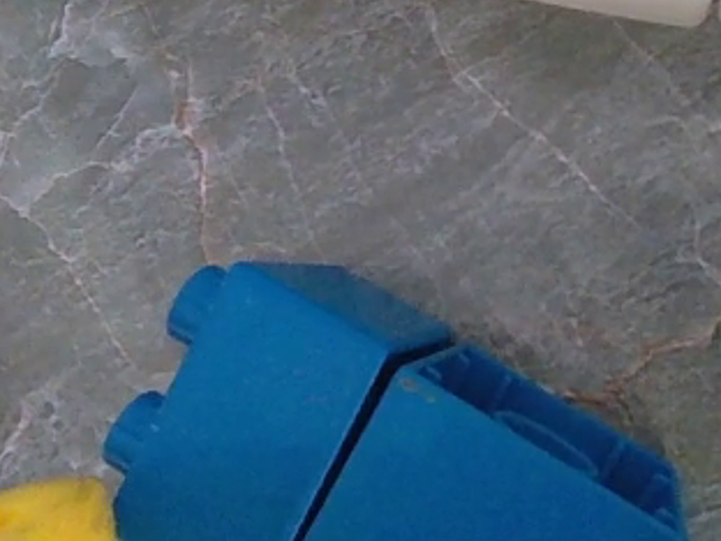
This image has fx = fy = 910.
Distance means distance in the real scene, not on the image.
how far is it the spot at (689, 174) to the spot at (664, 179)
0.3cm

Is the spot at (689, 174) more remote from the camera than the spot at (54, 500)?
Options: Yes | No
Yes

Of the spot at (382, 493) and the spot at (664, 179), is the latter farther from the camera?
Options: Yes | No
Yes

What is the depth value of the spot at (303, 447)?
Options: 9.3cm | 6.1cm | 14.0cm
9.3cm

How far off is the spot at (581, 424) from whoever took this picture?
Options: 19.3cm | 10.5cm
10.5cm

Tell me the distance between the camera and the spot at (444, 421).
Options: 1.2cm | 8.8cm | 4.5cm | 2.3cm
8.8cm

